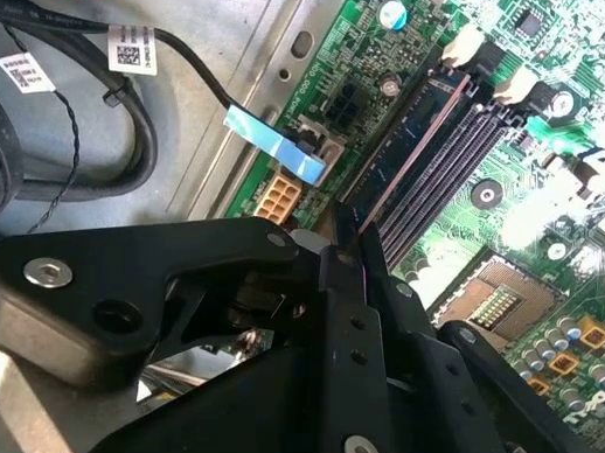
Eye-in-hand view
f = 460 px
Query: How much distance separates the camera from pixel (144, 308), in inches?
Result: About 2.9 in.
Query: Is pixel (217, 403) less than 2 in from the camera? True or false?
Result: False.
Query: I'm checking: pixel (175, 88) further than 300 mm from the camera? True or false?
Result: False.
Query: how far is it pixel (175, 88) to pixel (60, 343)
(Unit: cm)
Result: About 12.7 cm.
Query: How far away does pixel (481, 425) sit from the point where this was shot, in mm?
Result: About 75 mm.
